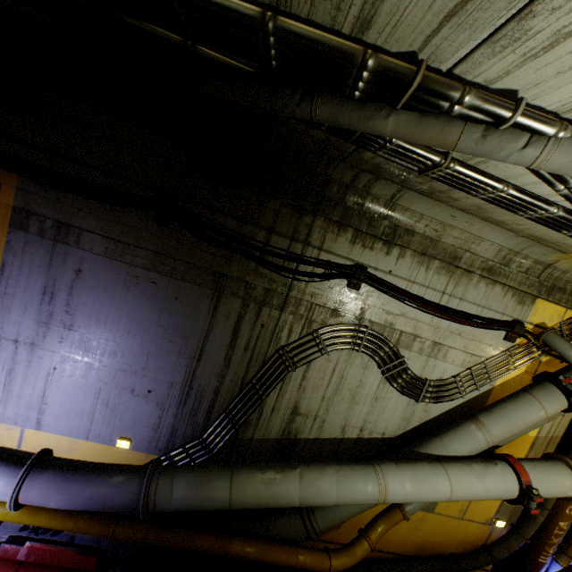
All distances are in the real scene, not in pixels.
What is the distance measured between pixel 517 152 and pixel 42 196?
16.9 feet

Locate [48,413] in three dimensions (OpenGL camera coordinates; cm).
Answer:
(-364, -196, -439)

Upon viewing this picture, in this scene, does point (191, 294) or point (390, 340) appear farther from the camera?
point (390, 340)

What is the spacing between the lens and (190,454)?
468 cm

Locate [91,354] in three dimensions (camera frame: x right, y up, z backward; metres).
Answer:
(-2.92, -1.03, -4.30)

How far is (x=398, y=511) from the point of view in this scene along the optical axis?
458 centimetres

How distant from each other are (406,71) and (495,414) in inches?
203

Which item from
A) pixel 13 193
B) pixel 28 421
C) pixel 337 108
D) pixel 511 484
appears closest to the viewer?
pixel 337 108

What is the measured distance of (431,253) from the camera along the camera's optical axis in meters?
4.57

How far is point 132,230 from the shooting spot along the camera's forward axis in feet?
13.3

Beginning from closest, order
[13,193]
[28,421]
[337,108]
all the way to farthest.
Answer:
[337,108] < [13,193] < [28,421]

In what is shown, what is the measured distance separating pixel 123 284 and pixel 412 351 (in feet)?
15.4

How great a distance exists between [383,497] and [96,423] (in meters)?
4.40

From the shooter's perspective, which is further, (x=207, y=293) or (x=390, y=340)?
(x=390, y=340)

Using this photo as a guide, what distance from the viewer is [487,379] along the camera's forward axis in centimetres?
504

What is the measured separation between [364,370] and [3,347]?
5487 mm

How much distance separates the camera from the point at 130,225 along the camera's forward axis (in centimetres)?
402

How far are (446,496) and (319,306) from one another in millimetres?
3139

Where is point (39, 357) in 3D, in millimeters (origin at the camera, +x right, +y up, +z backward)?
(-3639, -1063, -4227)

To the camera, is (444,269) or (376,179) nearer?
(376,179)

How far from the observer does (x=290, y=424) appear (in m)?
4.86

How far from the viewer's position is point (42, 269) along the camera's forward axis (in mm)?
4008

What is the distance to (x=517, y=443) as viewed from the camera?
5445 millimetres
